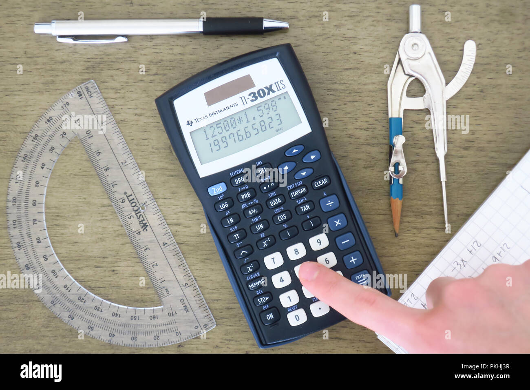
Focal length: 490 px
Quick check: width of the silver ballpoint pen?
0.008 m.
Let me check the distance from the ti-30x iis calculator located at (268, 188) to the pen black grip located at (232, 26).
0.092 m.
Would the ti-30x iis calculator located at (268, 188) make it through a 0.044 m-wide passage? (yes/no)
No.
